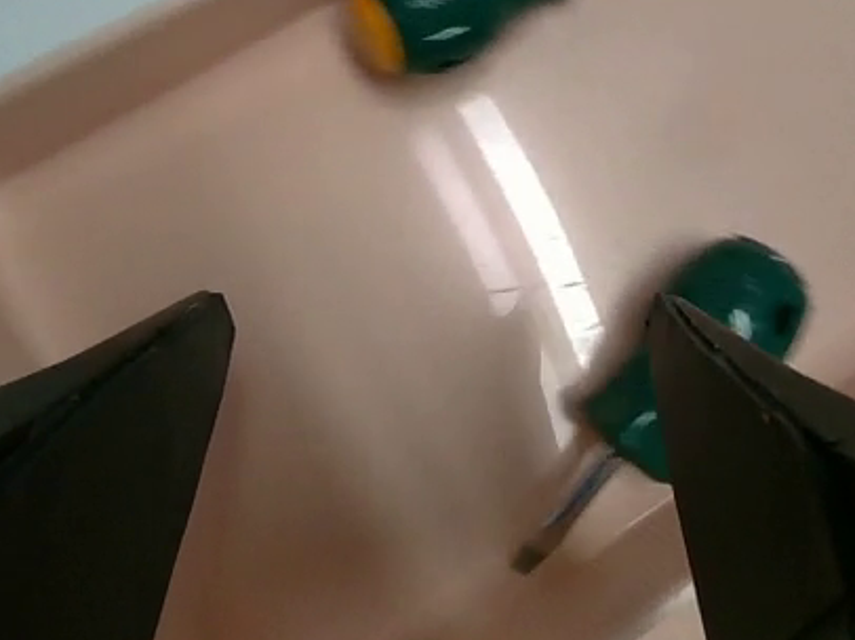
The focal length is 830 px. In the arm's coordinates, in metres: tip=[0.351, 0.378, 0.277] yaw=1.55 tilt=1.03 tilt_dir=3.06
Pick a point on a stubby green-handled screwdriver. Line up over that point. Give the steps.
Stubby green-handled screwdriver: at (432, 3)
Going straight down, the gripper lands at: (423, 318)
Offset right in the picture ≈ 0.000 m
Offset up in the picture ≈ 0.071 m
Picture right, in the arm's axes = (cos(yaw), sin(yaw)) = (cos(1.55), sin(1.55)) = (0.021, 1.000)
Picture up, in the arm's axes = (-sin(yaw), cos(yaw)) = (-1.000, 0.021)
Move = offset right × picture right + offset up × picture up = 0.000 × (0.021, 1.000) + 0.071 × (-1.000, 0.021) = (-0.071, 0.001) m
Goal = tip + move = (0.351, 0.378) + (-0.071, 0.001) = (0.280, 0.379) m
Distance to move = √((-0.071)² + 0.001²) = 0.071 m
Already lined up (within 0.02 m)? 0.071 ≥ 0.02, so no
